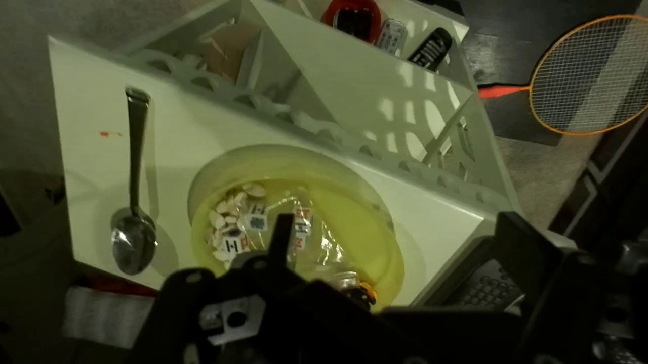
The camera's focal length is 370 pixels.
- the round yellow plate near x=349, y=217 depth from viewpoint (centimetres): 30.1
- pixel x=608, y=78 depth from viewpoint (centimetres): 92.9
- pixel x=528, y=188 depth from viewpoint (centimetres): 141.7
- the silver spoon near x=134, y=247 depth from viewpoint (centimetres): 34.7
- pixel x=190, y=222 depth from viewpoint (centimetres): 33.3
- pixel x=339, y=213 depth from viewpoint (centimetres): 30.0
